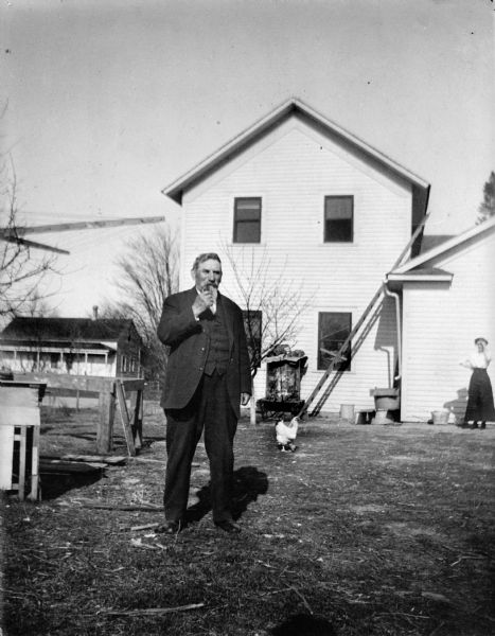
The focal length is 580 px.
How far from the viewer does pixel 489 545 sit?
3.96 meters

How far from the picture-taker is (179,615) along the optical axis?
2.73m

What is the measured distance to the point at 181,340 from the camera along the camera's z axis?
4.26m

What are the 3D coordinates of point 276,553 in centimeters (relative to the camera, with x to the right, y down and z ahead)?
(18, 151, 369)

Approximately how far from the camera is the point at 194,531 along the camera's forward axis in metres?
4.12

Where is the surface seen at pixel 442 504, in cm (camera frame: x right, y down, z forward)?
(176, 167, 519)

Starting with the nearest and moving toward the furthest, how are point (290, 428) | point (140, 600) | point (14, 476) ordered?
point (140, 600)
point (14, 476)
point (290, 428)

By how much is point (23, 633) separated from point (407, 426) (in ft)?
35.7

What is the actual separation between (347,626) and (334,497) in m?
2.79

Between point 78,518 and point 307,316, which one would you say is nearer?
point 78,518

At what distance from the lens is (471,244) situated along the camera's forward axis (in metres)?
13.1

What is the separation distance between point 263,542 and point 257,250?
500 inches

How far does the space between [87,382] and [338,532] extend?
4304 millimetres

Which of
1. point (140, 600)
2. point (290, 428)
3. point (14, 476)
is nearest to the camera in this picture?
point (140, 600)

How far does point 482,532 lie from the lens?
4.27 m

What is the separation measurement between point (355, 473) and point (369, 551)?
290cm

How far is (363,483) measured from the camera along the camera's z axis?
6.06 meters

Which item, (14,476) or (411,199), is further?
(411,199)

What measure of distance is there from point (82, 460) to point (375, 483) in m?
3.33

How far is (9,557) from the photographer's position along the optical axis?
136 inches

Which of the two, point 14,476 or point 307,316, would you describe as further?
point 307,316

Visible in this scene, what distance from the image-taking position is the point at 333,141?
1616 centimetres

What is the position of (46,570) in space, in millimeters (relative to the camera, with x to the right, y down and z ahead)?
(-1143, 1434, 3270)
